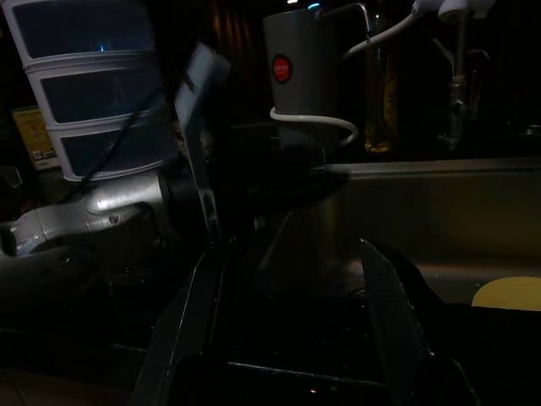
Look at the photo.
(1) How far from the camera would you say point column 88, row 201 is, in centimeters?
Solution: 22.4 cm
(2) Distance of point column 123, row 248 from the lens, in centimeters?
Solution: 22.5 cm
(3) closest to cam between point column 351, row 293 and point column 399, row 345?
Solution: Point column 399, row 345
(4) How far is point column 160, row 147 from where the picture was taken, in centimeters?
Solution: 67.1 cm
